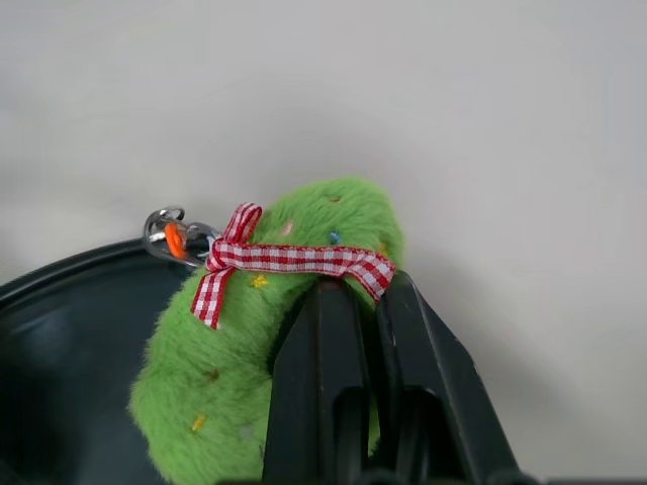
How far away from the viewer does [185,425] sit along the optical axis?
85 mm

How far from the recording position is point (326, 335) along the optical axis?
0.227ft

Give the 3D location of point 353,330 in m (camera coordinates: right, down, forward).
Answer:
(0.006, 0.016, 0.070)

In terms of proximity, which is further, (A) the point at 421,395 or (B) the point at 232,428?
(B) the point at 232,428

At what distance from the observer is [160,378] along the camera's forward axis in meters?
0.089

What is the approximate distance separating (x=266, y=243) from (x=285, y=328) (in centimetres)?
2.1

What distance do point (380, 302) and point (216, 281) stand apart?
0.038 meters

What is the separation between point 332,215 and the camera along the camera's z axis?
9.4 centimetres

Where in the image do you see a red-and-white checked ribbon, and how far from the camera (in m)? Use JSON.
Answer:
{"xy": [292, 261], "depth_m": 0.087}

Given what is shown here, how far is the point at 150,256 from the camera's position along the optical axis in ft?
0.482

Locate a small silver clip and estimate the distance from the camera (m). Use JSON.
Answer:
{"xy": [167, 233], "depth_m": 0.138}

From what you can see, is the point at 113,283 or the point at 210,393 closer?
the point at 210,393

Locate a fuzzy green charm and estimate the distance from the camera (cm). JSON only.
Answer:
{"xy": [263, 334], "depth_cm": 8.9}

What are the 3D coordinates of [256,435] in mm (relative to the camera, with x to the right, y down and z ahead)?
(-13, 41, 83)

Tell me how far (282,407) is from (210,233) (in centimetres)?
8.7

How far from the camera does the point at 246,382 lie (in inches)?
3.42

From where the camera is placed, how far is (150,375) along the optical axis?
0.091 metres

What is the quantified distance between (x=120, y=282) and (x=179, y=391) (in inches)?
2.91

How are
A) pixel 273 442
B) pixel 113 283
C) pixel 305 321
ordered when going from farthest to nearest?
1. pixel 113 283
2. pixel 305 321
3. pixel 273 442

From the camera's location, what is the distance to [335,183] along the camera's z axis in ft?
0.329
